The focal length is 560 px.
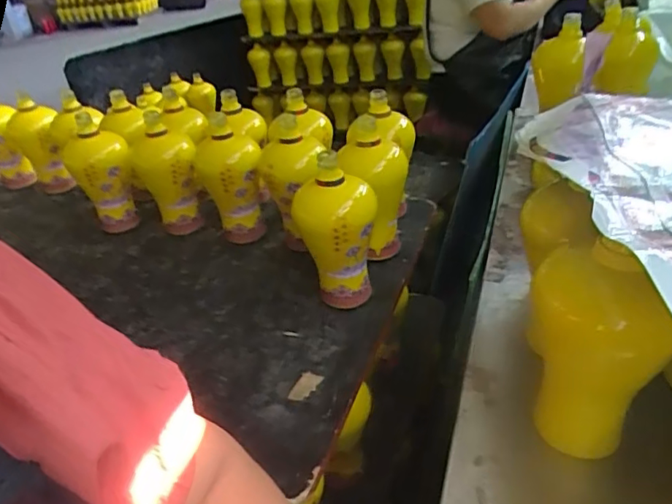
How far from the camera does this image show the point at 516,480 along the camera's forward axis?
17.11 inches

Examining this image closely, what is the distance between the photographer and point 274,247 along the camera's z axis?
846 mm

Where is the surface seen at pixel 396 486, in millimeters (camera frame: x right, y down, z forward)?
(85, 326, 776)

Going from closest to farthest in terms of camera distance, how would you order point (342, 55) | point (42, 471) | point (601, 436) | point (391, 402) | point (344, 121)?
1. point (42, 471)
2. point (601, 436)
3. point (391, 402)
4. point (342, 55)
5. point (344, 121)

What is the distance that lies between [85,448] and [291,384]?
1.441 feet

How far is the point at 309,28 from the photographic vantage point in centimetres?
162.0

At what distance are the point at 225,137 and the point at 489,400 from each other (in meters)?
0.51

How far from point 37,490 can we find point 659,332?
0.35 metres

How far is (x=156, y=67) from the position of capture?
5.722 ft

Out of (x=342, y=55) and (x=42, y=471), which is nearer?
(x=42, y=471)

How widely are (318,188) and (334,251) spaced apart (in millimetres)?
77

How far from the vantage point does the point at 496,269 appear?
0.67 meters

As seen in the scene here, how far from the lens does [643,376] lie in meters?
0.38

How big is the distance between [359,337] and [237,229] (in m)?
0.31

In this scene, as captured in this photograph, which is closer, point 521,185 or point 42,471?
point 42,471

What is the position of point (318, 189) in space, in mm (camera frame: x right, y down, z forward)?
(-20, -74, 659)

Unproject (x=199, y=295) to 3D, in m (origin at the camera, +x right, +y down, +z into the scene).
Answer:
(-0.197, 0.063, 0.803)

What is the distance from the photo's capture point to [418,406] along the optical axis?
923 millimetres

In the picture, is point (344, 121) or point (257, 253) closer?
point (257, 253)

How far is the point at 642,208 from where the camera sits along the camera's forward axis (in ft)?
1.16

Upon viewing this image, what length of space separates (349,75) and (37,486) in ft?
5.24

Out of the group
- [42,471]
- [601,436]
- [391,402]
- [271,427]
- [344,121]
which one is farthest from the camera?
[344,121]

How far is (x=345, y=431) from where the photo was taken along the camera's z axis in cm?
69.8
